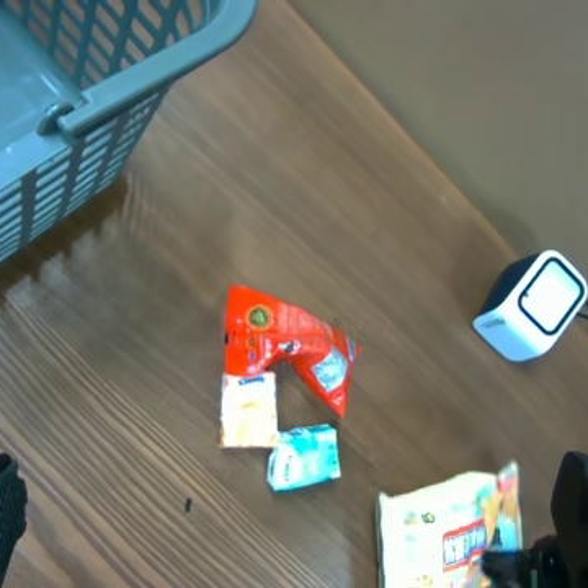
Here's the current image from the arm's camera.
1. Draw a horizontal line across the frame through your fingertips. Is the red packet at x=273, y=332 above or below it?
above
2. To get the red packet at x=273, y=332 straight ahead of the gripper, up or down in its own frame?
down
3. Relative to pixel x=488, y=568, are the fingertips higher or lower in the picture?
higher
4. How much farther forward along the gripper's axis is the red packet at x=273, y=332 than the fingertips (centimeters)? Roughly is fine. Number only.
39
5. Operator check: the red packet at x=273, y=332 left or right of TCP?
left
